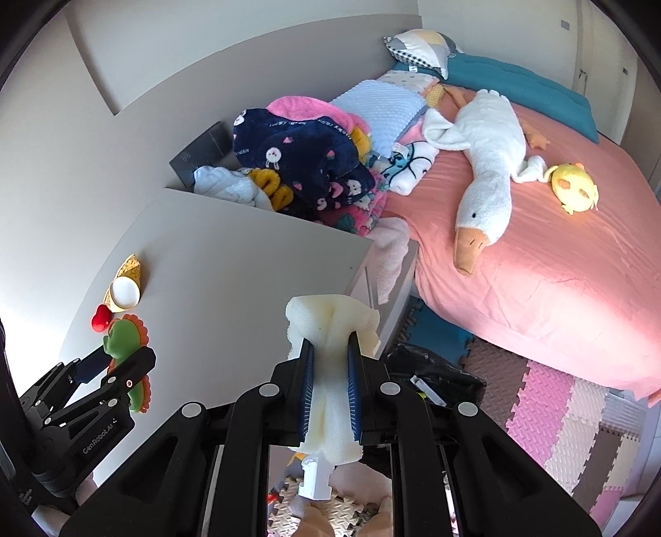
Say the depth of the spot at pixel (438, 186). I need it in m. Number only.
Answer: 0.65
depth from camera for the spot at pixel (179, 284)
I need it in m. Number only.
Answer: 0.29
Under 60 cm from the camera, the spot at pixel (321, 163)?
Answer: yep
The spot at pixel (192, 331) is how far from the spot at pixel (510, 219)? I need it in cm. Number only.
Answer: 75
